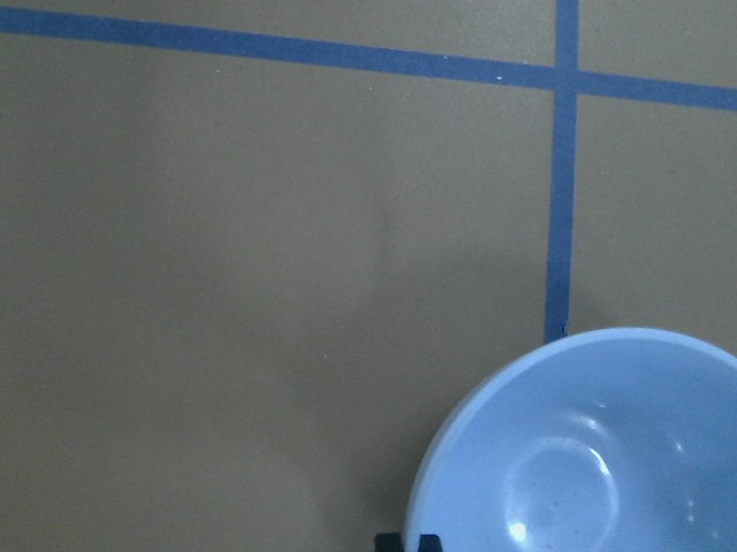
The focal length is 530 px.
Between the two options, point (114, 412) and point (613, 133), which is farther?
point (613, 133)

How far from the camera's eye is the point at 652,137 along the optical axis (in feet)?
0.74

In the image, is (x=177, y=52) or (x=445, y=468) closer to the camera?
(x=445, y=468)

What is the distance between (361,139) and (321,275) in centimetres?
5.6

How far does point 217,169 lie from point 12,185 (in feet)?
0.24

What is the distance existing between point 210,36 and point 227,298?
103 millimetres

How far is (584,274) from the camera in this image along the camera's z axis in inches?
8.61

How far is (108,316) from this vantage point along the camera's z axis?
198 millimetres

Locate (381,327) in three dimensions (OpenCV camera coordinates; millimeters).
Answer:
(5, 19, 209)

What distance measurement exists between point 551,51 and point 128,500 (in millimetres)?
242

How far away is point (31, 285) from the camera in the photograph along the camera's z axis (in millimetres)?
196

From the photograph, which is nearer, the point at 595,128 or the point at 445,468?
the point at 445,468

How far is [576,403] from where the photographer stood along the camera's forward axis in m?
0.19

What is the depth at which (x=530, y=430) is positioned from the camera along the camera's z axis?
19.7cm

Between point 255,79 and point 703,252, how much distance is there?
0.648ft

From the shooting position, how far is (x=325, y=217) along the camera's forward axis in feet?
0.69

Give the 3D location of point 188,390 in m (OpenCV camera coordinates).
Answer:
(-0.067, 0.042, 0.199)

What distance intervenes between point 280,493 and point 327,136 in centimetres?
13.9

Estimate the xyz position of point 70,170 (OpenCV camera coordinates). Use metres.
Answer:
(-0.111, -0.040, 0.200)

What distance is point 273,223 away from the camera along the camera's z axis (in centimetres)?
20.7

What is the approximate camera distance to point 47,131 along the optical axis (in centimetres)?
20.0
